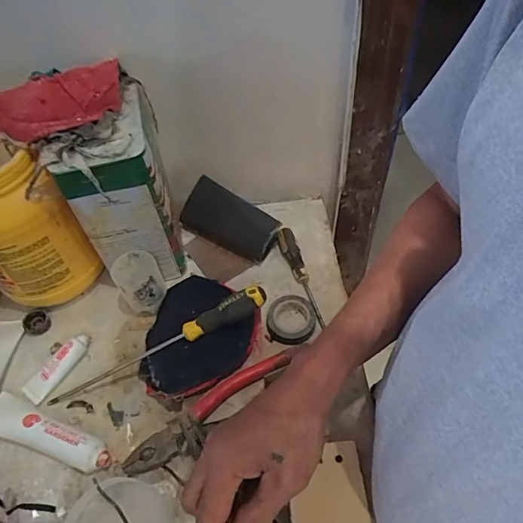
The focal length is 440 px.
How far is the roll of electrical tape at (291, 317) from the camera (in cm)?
57.9
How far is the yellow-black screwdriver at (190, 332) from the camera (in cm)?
53.0
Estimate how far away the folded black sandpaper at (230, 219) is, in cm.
66.8
